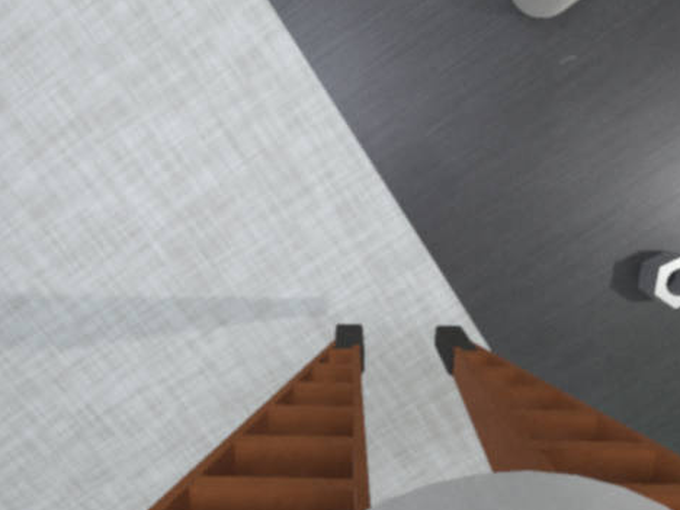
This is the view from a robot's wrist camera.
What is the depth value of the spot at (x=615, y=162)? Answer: 16.3 centimetres
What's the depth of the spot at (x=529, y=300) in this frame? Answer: 17.4 centimetres
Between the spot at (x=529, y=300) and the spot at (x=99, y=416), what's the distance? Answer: 19.9 centimetres
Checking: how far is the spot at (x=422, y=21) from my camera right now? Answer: 15.4 centimetres
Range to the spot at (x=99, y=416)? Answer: 18.6 centimetres
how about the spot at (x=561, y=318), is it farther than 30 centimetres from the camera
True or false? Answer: false
